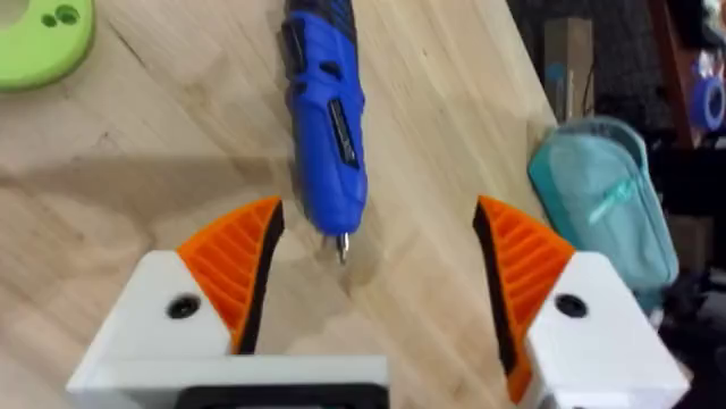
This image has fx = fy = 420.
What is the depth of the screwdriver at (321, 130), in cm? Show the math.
Real size ≈ 2.9 cm
Endpoints: (294, 133), (360, 128)
Size in the image = √((360 − 294)² + (133 − 128)²) = 66 px
Distance = focal length × real size ÷ size in the image = 420 × 2.9 ÷ 66 = 18.5 cm
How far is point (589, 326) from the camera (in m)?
0.108
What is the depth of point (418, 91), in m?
0.215
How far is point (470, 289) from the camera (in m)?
0.293
